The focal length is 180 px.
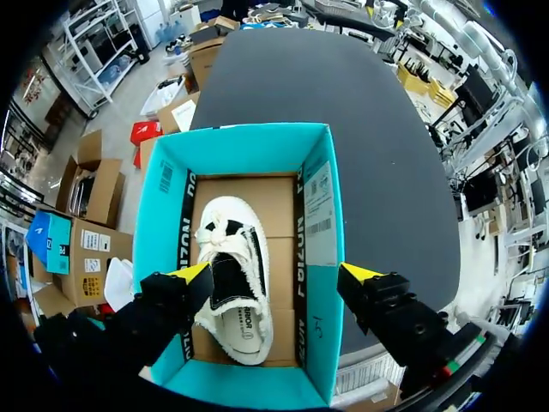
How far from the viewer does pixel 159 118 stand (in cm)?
80.6

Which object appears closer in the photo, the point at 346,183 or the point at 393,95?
the point at 346,183

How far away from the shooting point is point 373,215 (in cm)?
31.5

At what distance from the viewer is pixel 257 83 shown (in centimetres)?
41.3

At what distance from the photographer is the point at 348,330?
0.25 metres

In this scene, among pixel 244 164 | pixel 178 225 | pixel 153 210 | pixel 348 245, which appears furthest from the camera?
pixel 348 245

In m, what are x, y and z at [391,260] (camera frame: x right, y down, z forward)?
(0.226, 0.116, 0.291)

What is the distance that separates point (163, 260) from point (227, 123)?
310 mm

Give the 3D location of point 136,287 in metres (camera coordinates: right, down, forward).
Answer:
(-0.152, 0.093, 0.137)

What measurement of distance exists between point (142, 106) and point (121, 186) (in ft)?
3.32

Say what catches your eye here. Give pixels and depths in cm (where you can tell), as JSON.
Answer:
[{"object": "white fleecy shoe", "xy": [229, 283]}, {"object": "teal cardboard shoebox", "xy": [160, 215], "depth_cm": 19.9}]

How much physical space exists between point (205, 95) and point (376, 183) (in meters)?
0.47

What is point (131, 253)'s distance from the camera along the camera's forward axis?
3.211 feet

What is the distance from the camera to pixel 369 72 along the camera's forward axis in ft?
1.51

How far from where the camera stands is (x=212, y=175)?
303 millimetres

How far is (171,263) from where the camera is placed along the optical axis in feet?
0.69

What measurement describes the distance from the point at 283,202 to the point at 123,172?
160.3 cm

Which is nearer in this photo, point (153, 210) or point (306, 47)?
point (153, 210)
